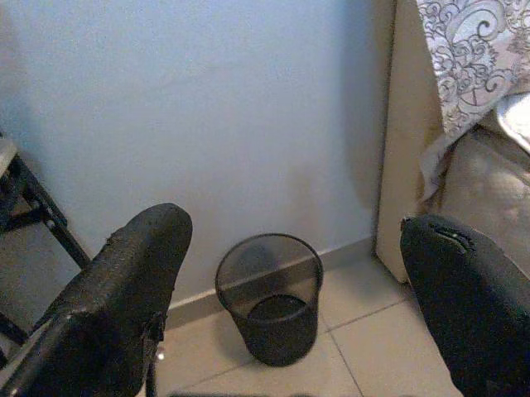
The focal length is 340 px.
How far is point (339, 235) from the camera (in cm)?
94.2
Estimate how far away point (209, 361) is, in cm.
85.8
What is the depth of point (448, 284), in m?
0.077
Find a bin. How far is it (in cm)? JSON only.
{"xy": [270, 298], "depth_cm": 94.6}
